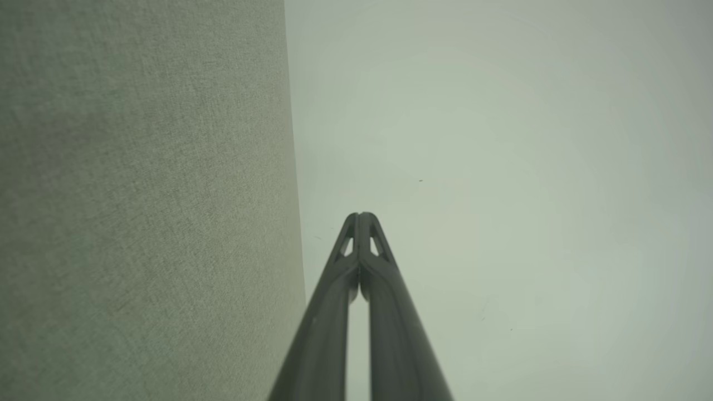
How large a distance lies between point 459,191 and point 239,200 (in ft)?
1.661

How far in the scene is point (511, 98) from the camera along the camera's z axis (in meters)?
0.505

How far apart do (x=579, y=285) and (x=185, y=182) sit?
2.774 feet

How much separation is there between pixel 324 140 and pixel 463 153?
0.294m

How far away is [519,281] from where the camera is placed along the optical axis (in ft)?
2.200

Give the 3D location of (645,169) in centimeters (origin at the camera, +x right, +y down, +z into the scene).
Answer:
(57.2, -4.9, 50.4)

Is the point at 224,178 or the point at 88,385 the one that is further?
the point at 224,178

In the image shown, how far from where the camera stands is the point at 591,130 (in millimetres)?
500

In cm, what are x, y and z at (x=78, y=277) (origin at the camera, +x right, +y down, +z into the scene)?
(-11.0, 3.3, 10.2)

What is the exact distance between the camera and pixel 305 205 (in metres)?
0.657

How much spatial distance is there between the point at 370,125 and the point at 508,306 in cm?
60.0

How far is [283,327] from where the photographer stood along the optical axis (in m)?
0.347

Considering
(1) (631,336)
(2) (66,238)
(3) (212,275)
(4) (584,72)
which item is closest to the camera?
(2) (66,238)

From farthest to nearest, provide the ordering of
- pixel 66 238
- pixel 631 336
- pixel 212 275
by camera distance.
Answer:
1. pixel 631 336
2. pixel 212 275
3. pixel 66 238

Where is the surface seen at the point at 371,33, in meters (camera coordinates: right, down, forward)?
(0.029, -0.289, 0.482)

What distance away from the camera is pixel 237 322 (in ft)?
0.741

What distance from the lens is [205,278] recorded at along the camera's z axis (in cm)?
17.7

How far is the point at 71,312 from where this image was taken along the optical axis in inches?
3.97

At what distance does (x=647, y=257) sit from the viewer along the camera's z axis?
58.2 cm

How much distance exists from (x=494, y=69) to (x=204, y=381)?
23.43 inches

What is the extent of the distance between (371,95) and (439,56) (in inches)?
5.56

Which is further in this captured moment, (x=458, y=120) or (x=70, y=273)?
(x=458, y=120)

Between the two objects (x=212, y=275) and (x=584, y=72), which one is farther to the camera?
(x=584, y=72)
